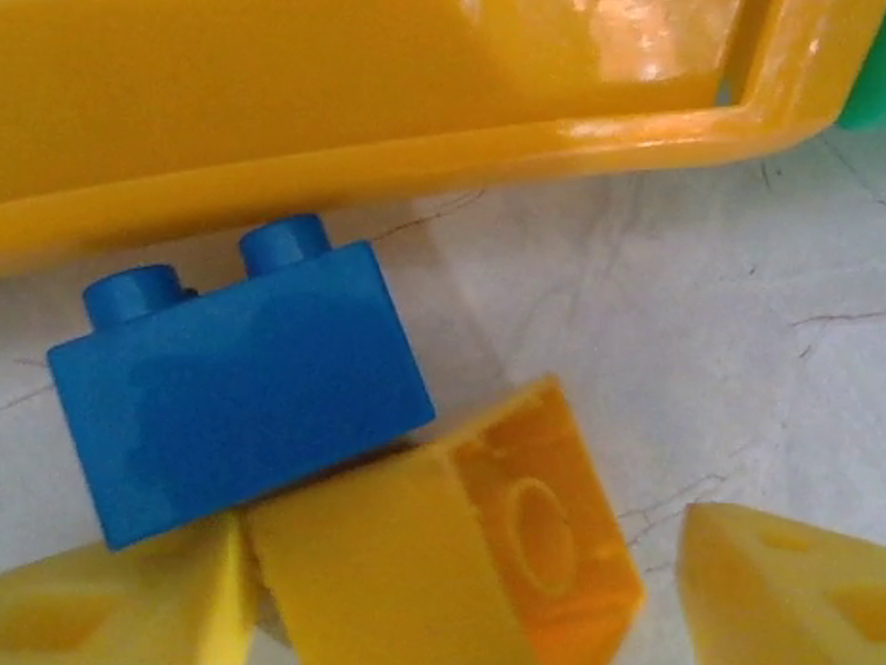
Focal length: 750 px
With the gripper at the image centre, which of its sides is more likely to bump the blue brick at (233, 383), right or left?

left

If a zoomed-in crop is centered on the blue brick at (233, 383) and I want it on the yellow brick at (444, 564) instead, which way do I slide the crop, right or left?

right

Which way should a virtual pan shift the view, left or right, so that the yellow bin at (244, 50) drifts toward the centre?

left

